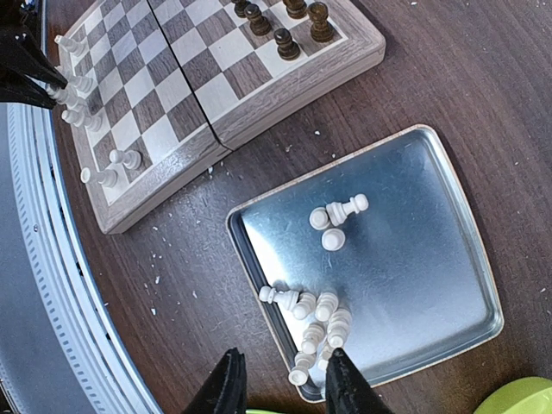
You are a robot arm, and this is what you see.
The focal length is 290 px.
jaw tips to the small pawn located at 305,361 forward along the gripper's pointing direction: 7.2 centimeters
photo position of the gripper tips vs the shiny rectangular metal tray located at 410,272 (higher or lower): lower
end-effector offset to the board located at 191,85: 7.3 centimeters to the left, 8.8 centimeters up, 17.0 centimeters forward
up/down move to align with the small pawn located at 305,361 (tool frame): 10.0 centimeters down
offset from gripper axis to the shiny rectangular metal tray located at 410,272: 9.3 centimeters to the right, 3.6 centimeters down
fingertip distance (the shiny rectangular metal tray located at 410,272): 13.9 centimeters
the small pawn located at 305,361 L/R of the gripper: right
